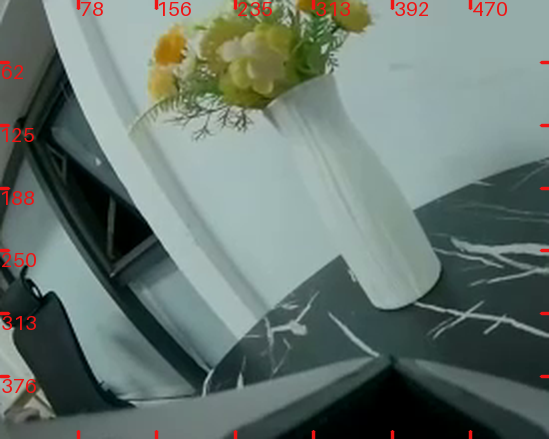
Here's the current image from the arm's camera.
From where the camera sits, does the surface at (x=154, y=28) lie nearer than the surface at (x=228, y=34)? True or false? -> false
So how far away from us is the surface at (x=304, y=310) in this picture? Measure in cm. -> 43.6 cm
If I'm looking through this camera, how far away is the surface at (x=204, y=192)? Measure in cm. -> 72.1 cm
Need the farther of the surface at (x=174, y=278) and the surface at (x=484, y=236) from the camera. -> the surface at (x=174, y=278)
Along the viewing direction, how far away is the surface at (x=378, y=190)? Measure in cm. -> 26.7 cm
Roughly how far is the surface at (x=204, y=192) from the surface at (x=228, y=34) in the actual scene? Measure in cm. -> 48.2 cm
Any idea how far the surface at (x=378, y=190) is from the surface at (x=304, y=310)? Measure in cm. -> 23.8 cm
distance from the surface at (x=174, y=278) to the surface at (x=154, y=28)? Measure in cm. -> 107.9 cm
